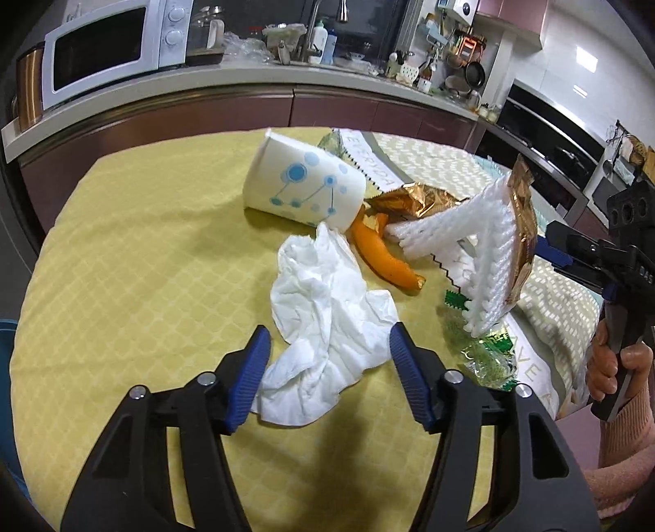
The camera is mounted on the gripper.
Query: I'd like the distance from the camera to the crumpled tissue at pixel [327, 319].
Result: Approximately 12.4 centimetres.
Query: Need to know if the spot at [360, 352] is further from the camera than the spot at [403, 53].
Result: No.
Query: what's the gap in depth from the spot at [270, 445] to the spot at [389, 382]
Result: Approximately 3.3 centimetres.
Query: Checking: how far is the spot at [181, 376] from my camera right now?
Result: Approximately 9.7 centimetres.
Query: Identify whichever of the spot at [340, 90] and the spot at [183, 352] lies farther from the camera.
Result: The spot at [340, 90].
